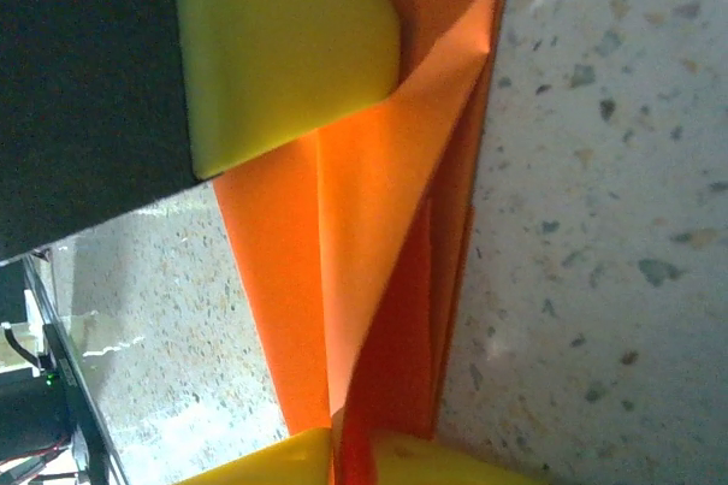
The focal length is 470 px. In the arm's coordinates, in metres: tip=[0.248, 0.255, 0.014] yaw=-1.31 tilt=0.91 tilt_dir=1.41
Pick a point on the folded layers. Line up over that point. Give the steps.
Folded layers: at (367, 224)
Where the gripper would land: (351, 451)
Gap right in the picture: about 0.001 m
Gap up in the picture: about 0.044 m
Picture right, in the arm's axes = (cos(yaw), sin(yaw)) = (cos(-1.31), sin(-1.31)) = (0.258, -0.966)
Picture up, in the arm's axes = (-sin(yaw), cos(yaw)) = (0.966, 0.258)
Move = gap right * picture right + gap up * picture up = 0.001 * (0.258, -0.966) + 0.044 * (0.966, 0.258) = (0.043, 0.010) m
New position = tip + move = (0.248, 0.255) + (0.043, 0.010) = (0.291, 0.265) m
Length of the move = sqrt(0.043^2 + 0.010^2) = 0.044 m
Lined up before moving (within 0.02 m)? 0.044 >= 0.02, so no
